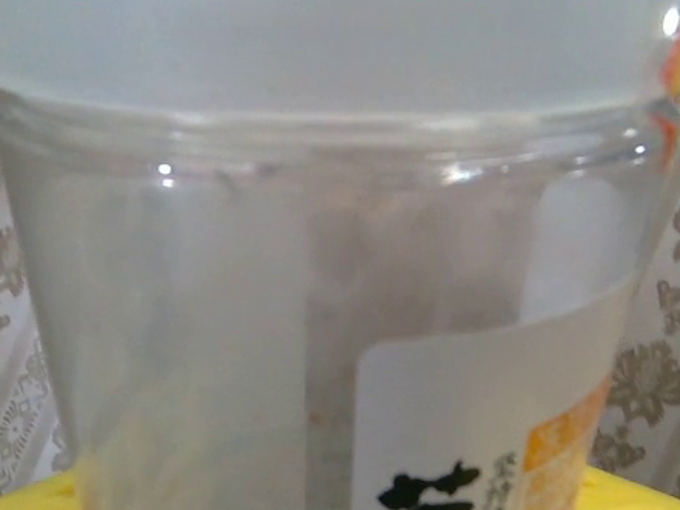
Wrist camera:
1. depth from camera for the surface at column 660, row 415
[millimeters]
The camera is 512 millimeters from the surface at column 660, row 415.
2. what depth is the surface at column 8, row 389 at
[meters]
About 0.555 meters.
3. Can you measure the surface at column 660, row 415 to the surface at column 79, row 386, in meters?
Looks like 0.554 meters.
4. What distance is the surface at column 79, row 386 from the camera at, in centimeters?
Depth: 5.9 centimeters.
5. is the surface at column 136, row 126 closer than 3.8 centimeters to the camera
nope
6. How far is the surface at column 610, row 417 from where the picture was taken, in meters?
It's about 0.517 meters away.
